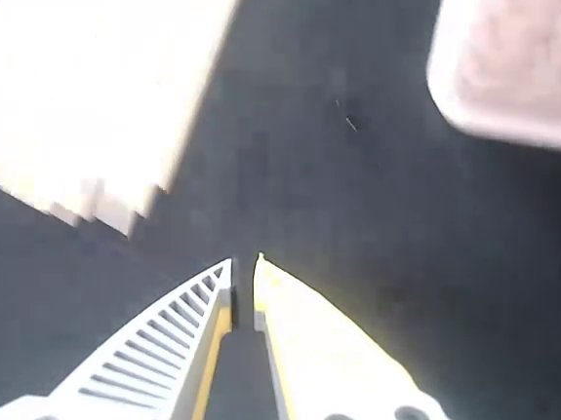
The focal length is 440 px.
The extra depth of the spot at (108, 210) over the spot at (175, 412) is 13.1 centimeters.
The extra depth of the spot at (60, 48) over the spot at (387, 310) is 5.8 centimeters.
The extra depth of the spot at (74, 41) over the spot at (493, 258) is 5.8 centimeters.
